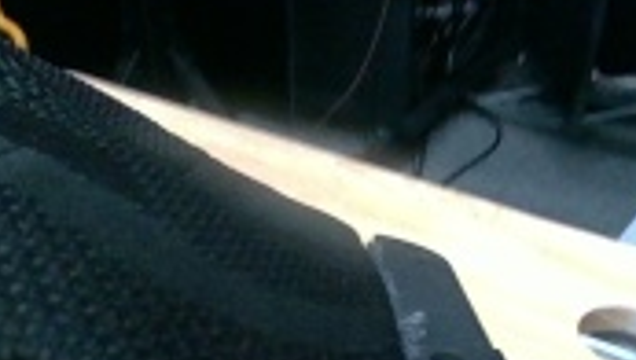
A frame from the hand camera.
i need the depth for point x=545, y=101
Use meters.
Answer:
about 2.07 m
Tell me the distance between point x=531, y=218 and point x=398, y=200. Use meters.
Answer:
about 0.09 m
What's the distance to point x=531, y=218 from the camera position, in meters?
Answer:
about 0.52 m
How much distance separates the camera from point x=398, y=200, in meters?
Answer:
about 0.54 m
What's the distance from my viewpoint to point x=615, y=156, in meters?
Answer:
about 1.88 m
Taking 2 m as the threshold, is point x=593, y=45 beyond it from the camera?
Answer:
no
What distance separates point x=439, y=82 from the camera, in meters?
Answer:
about 1.96 m
